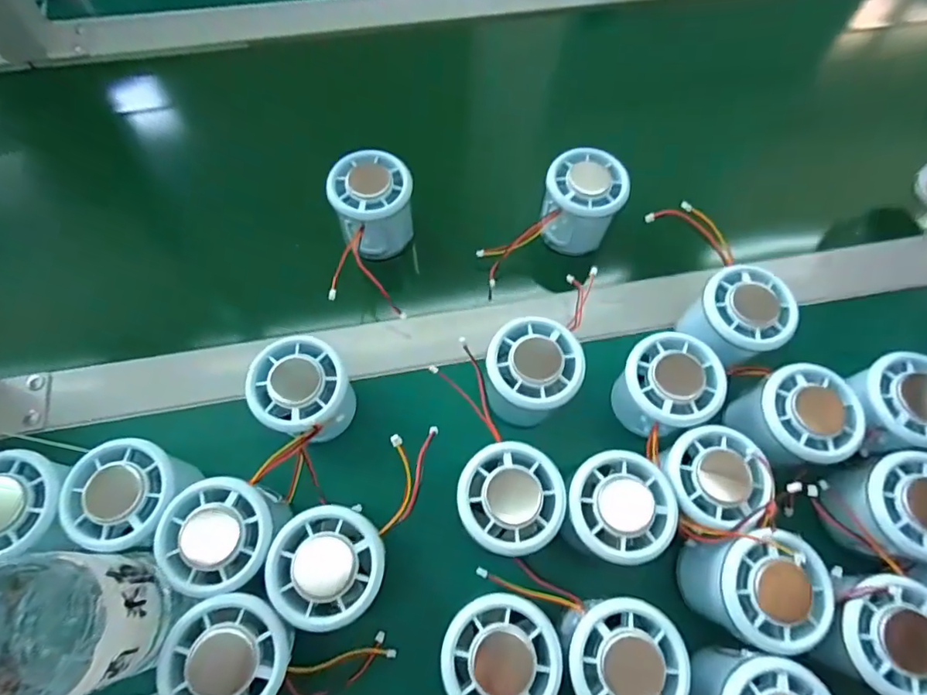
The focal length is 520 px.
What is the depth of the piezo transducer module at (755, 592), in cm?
28.4
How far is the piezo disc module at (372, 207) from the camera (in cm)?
37.6
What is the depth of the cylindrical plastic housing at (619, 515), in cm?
30.4
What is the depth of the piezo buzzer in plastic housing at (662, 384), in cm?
33.3
